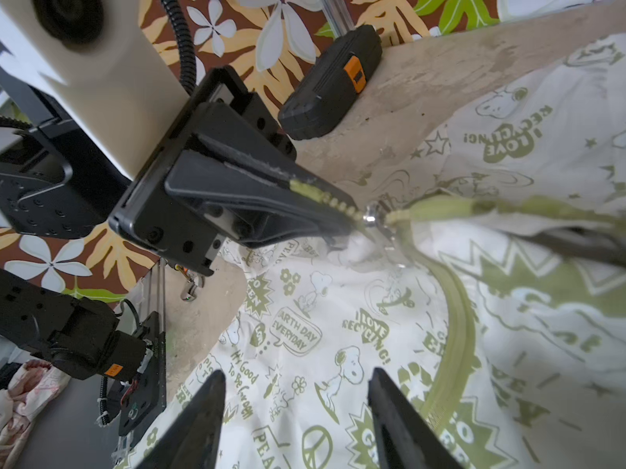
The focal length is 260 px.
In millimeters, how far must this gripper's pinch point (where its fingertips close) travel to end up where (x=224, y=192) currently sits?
75

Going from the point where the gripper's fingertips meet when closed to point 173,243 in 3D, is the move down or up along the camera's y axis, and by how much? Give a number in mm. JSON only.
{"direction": "up", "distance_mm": 46}

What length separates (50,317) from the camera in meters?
0.318

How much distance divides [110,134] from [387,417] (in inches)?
5.50

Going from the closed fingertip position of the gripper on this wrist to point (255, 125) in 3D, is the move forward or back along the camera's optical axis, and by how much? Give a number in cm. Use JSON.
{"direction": "forward", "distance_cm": 6.2}

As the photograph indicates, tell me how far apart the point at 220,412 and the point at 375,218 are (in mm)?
85

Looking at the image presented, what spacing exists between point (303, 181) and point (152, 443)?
376 millimetres

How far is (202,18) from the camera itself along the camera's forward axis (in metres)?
0.542

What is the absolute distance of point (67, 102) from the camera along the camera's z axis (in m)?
0.085

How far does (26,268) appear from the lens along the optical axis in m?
0.542

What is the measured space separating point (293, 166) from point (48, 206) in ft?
0.650

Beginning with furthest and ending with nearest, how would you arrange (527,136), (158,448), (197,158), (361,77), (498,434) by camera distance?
(361,77)
(527,136)
(498,434)
(197,158)
(158,448)

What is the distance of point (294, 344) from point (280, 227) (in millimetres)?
178

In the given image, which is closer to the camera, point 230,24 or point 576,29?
point 576,29

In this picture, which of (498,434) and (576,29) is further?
(576,29)

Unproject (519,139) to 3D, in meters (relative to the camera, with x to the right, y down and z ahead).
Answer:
(0.161, -0.070, 0.218)

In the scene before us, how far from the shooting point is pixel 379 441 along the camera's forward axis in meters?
0.087

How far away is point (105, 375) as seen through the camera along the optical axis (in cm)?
38.3

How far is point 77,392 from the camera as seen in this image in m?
0.514

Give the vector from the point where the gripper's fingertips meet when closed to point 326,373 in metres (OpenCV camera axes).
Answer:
(0.018, 0.069, 0.149)

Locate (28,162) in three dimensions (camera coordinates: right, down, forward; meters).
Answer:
(-0.205, -0.048, 0.175)

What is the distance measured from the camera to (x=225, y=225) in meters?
0.138

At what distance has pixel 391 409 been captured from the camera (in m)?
0.076

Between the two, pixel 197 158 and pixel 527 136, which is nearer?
pixel 197 158

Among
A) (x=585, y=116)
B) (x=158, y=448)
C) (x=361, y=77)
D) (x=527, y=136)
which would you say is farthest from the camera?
(x=361, y=77)

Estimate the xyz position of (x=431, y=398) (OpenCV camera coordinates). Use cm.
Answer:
(8.4, 11.0, 19.5)

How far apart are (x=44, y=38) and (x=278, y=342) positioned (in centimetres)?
28.1
